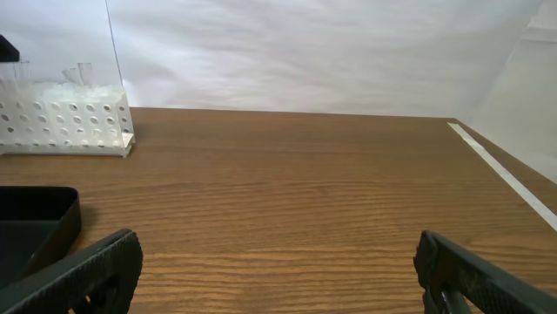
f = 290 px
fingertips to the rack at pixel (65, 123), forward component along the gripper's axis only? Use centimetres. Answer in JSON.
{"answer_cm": 29.8}
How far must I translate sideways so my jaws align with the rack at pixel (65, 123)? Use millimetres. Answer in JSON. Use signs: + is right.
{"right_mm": -306}
